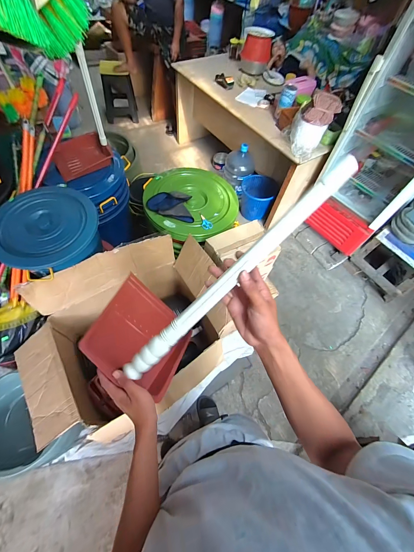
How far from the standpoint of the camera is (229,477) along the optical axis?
0.332 meters

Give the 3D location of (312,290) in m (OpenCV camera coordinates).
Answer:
(0.826, 0.111, 1.838)

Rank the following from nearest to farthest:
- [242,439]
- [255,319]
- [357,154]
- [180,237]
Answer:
[255,319], [242,439], [180,237], [357,154]

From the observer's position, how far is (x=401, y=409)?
4.585 ft

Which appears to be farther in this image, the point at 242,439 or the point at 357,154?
the point at 357,154

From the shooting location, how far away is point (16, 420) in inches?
40.96

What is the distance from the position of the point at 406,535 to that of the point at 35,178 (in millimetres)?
1444

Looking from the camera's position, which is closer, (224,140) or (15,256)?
(15,256)

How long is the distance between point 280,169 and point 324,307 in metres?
1.110

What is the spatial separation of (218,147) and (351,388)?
91.54 inches

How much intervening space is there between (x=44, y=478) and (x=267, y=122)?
7.934 feet

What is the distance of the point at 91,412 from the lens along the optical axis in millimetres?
893

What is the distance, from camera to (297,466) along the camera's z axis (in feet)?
0.964

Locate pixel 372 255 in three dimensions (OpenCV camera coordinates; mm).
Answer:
(1262, -159, 1796)

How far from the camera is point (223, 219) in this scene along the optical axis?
1.203m

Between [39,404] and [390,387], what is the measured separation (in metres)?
1.892

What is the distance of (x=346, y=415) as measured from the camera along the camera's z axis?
139.2 centimetres

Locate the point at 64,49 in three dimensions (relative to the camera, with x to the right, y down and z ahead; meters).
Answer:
(-0.141, -0.224, 0.233)

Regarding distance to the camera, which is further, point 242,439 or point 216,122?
point 216,122

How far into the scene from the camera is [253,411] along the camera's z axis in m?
1.349

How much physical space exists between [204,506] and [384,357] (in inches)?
71.06

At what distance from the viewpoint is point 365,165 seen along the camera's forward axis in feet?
5.186

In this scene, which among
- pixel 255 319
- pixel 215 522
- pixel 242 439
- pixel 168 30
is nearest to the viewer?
pixel 215 522
